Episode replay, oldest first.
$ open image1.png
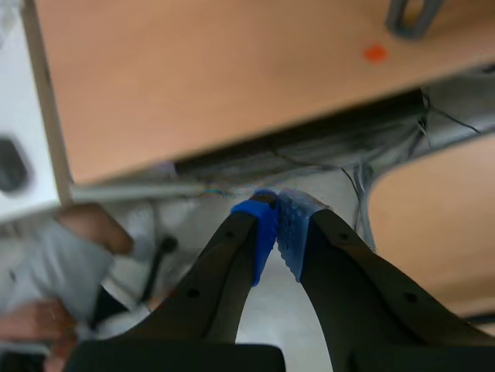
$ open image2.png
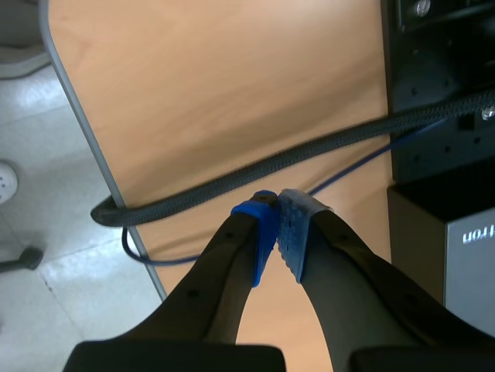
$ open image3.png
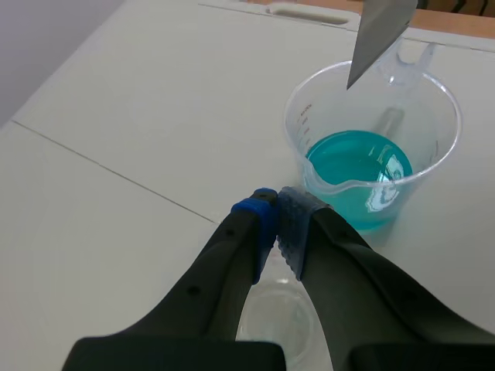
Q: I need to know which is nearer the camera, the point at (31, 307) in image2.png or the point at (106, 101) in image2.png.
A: the point at (106, 101) in image2.png
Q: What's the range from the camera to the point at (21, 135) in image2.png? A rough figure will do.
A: approx. 89 centimeters
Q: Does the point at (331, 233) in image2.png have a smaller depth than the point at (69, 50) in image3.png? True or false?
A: true
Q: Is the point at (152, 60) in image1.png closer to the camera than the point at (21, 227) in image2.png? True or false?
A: true
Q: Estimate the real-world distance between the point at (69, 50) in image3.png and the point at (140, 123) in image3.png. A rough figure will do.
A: approx. 35 centimeters
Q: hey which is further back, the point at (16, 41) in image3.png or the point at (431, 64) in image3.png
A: the point at (16, 41) in image3.png
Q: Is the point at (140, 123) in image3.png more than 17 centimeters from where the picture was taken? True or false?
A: true
